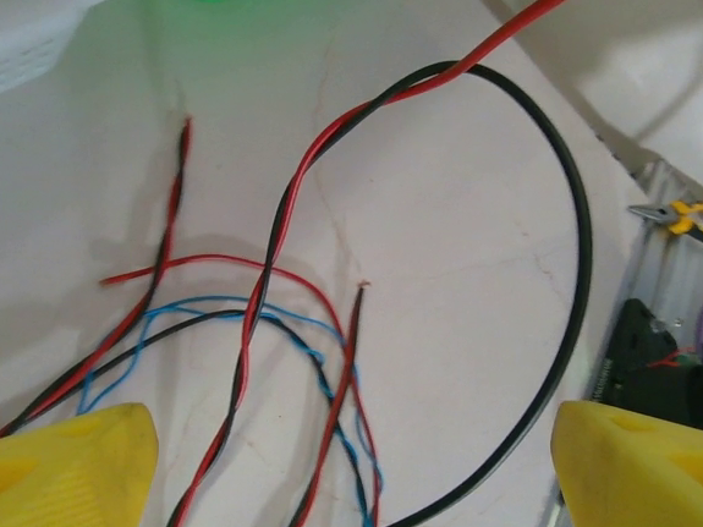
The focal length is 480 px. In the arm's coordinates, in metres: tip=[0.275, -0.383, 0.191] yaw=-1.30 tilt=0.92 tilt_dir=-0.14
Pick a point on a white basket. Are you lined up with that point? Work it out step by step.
White basket: pixel (20, 5)
Going straight down, the gripper lands at: (191, 433)
Gap right in the picture ≈ -0.088 m
Gap up in the picture ≈ 0.129 m
Picture right, in the arm's axes = (cos(yaw), sin(yaw)) = (cos(-1.30), sin(-1.30)) = (0.267, -0.964)
Picture up, in the arm's axes = (-sin(yaw), cos(yaw)) = (0.964, 0.267)
Move = gap right * picture right + gap up * picture up = -0.088 * (0.267, -0.964) + 0.129 * (0.964, 0.267) = (0.101, 0.119) m
Goal = tip + move = (0.275, -0.383) + (0.101, 0.119) = (0.376, -0.264) m
Length of the move = sqrt(0.101^2 + 0.119^2) = 0.156 m
Lined up (within 0.02 m)? 0.156 >= 0.02, so no
